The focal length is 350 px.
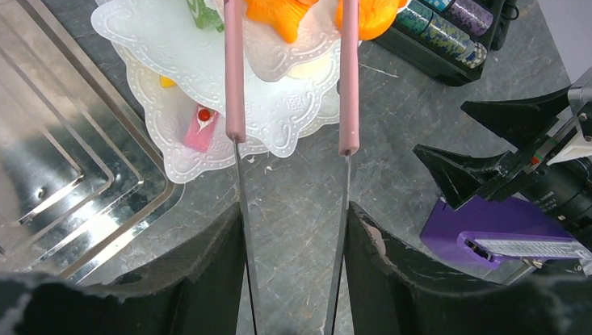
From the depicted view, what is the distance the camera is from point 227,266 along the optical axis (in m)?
0.103

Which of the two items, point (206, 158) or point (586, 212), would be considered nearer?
point (586, 212)

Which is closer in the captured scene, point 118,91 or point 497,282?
point 118,91

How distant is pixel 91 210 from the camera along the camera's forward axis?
390 mm

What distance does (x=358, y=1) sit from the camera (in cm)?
14.8

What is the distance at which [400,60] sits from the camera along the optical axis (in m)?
0.524

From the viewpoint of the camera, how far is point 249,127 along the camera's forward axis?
311 millimetres

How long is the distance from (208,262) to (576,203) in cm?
34.1

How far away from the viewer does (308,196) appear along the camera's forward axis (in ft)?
1.538

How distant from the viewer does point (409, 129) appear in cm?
52.2

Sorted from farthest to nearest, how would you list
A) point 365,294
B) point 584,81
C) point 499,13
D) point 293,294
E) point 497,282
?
1. point 497,282
2. point 499,13
3. point 293,294
4. point 584,81
5. point 365,294

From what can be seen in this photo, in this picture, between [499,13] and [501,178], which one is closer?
[501,178]

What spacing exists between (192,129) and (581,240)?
39.9 cm

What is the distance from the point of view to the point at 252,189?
44.7 cm

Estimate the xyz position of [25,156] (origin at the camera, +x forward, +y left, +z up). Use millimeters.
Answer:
(375, 291, 12)

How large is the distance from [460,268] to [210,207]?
389 mm

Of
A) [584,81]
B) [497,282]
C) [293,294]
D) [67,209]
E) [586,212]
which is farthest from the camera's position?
[497,282]

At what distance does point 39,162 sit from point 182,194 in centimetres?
15.3

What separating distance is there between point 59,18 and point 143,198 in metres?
0.225

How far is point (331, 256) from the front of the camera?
1.553 feet

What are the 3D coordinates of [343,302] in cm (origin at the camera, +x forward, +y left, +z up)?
(47.4, -6.5, -18.3)

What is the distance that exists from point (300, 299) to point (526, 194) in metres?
0.289

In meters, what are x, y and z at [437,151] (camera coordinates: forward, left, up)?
(0.362, -0.148, 0.017)
